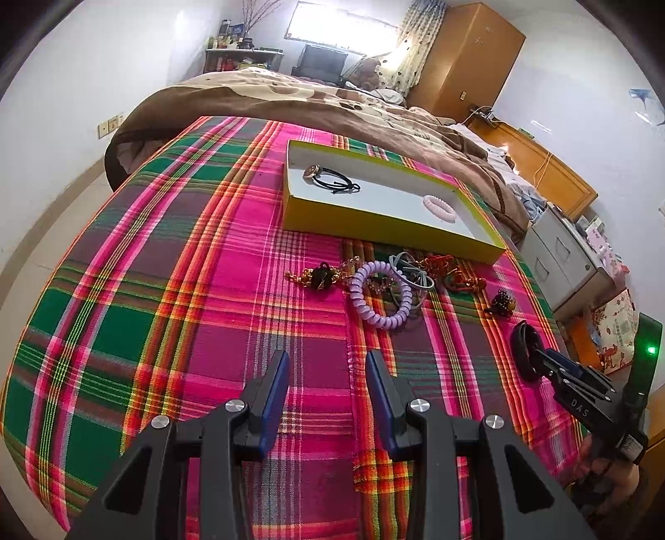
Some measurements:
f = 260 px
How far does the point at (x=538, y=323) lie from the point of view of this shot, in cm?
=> 25.7 centimeters.
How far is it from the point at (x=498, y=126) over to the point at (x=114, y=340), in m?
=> 2.466 meters.
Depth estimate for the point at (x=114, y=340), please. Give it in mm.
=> 112 millimeters.
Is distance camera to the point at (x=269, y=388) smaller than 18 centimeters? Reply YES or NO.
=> YES.
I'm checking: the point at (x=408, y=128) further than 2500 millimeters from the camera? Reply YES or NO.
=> NO.
